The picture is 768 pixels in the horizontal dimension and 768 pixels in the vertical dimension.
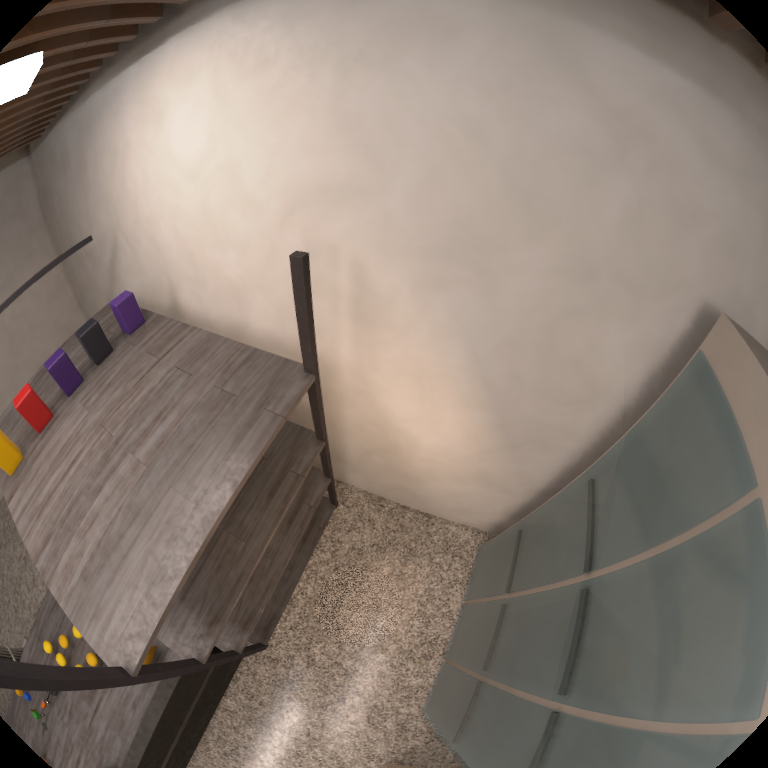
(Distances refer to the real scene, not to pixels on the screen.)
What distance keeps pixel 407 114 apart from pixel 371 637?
2933mm

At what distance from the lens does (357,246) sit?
103.9 cm

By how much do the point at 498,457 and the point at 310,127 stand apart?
5.800 feet

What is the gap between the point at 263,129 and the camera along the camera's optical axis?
0.778 meters

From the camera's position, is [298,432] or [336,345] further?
[298,432]

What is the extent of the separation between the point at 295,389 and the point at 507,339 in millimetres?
842

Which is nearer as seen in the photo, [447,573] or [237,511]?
[237,511]

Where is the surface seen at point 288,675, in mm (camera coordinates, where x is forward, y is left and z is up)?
(1467, 715, -2182)

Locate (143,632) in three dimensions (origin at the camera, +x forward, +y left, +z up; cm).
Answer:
(49.0, 72.2, -74.6)

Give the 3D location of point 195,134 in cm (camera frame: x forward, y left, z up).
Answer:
(82.3, 81.1, 107.4)

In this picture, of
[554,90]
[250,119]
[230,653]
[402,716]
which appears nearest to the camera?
[554,90]

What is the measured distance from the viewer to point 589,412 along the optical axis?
1151 millimetres

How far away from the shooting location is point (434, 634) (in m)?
1.793

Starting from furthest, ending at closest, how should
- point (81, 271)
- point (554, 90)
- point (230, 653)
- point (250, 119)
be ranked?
1. point (81, 271)
2. point (230, 653)
3. point (250, 119)
4. point (554, 90)

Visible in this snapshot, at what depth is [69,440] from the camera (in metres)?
0.852

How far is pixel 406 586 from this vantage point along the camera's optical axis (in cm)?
206.6

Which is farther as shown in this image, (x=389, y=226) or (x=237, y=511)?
(x=237, y=511)

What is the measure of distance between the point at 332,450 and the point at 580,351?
182.1 centimetres

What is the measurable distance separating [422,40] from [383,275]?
84.8 centimetres

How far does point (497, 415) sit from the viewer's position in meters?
1.381

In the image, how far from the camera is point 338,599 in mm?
1955

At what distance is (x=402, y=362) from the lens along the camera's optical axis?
1370 mm

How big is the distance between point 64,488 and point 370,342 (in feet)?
5.065
